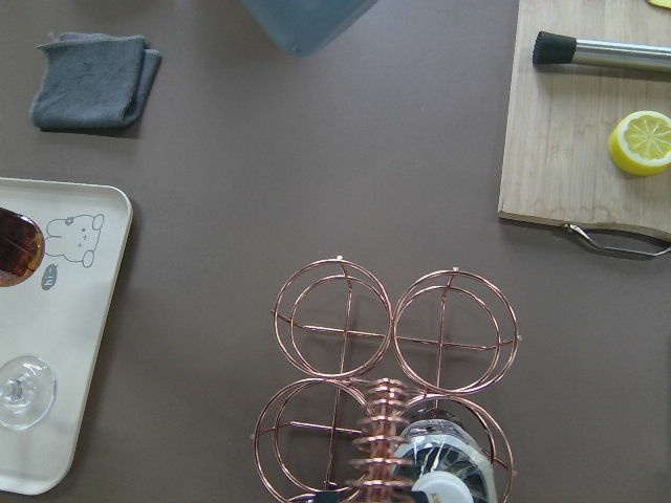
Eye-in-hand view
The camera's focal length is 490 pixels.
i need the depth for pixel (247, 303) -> Its depth is about 486 millimeters.
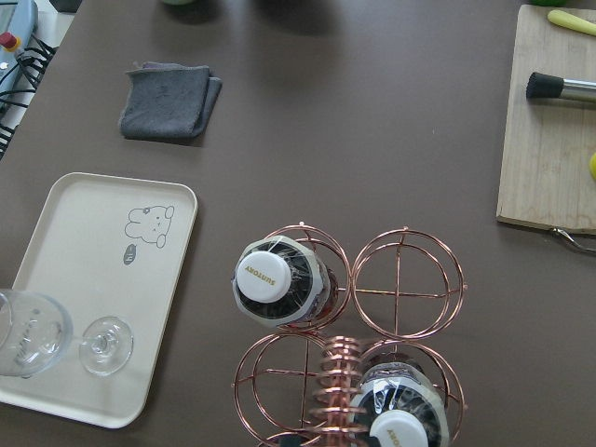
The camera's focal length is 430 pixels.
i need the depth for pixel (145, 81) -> Its depth is about 656 millimeters.
